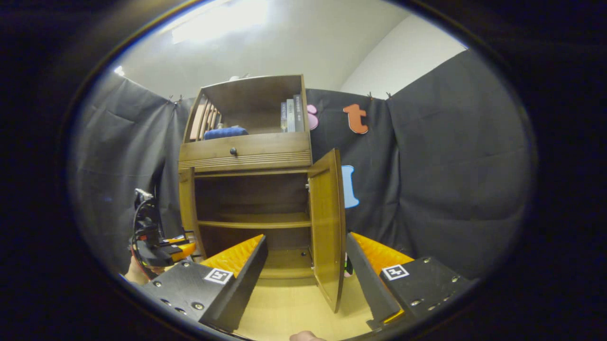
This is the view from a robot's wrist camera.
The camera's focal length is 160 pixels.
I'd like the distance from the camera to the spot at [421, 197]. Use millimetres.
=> Approx. 780 millimeters
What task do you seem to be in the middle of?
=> I seem to be working at a wooden cabinet with open doors, perhaps opening or closing them or handling things inside.
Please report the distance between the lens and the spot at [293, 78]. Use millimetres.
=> Approx. 708 millimeters
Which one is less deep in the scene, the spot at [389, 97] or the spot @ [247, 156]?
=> The spot @ [247, 156]
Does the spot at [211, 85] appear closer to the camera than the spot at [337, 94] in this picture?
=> Yes
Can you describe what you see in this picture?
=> A wooden cabinet with its lower doors open and a few items in its upper compartment stands in front of dark curtains with colourful letter shapes on them, while gripper jaws reach in from below.
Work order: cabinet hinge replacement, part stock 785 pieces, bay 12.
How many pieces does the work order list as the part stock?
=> The work order lists a part stock of 785 pieces.
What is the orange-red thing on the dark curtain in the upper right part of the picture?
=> It is a cut-out shaped like the letter t.
